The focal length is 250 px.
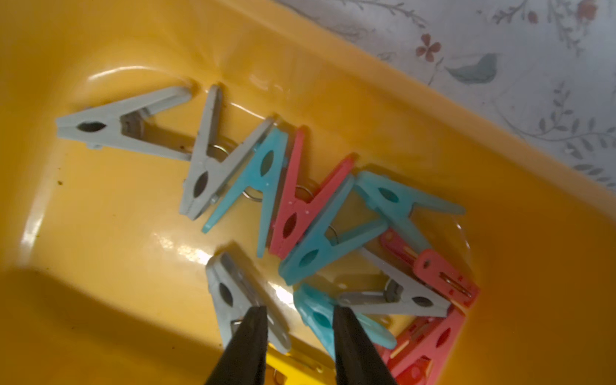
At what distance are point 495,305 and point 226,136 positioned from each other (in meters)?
0.153

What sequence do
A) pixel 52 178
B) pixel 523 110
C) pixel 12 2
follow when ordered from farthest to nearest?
1. pixel 523 110
2. pixel 52 178
3. pixel 12 2

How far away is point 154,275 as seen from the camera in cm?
12.5

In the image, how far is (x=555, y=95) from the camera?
0.459ft

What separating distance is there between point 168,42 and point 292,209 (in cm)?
8.6

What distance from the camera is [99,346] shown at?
125 millimetres

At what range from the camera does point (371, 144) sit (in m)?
0.120

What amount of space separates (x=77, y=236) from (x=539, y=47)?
0.255m

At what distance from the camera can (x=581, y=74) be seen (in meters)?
0.140

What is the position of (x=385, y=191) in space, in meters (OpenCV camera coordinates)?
(0.038, -0.001, 0.124)

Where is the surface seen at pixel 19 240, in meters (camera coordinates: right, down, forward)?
(-0.136, 0.021, 0.112)

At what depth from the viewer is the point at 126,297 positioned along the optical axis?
124mm

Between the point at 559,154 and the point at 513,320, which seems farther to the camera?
the point at 559,154

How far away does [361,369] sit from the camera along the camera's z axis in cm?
6.8

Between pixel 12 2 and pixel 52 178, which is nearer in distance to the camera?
pixel 12 2

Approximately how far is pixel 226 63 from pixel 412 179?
0.101m

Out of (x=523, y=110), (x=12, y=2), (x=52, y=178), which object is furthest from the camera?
(x=523, y=110)

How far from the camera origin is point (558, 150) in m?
0.145

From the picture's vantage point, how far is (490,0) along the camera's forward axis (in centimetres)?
12.9

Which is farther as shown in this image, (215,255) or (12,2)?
(215,255)

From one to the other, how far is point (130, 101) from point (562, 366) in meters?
0.198

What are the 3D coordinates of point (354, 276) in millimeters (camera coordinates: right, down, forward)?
(25, 42, 137)

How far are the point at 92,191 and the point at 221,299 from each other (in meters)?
0.079
